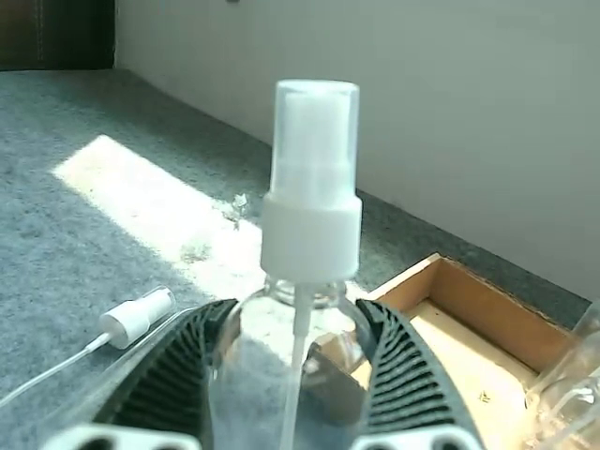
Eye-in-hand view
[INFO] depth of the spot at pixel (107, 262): 30 cm.
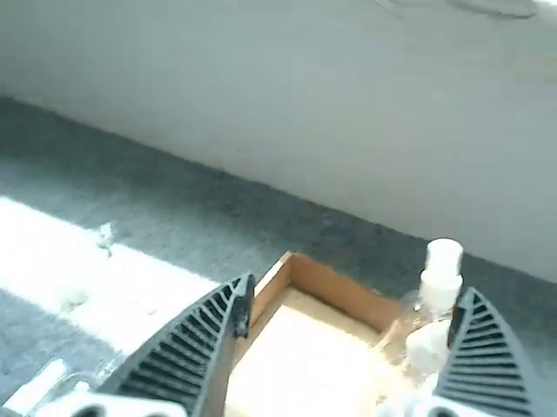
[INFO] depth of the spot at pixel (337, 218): 46 cm.
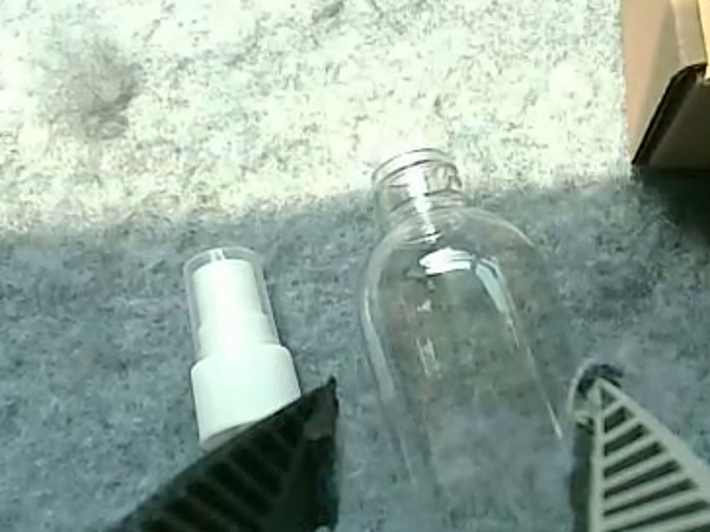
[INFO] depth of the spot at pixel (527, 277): 20 cm.
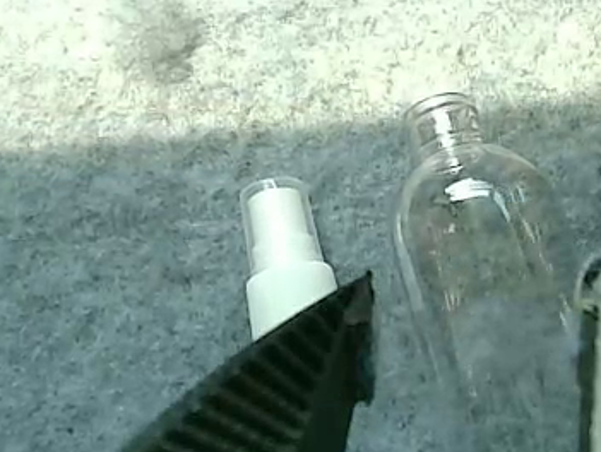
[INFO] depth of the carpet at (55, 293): 22 cm.
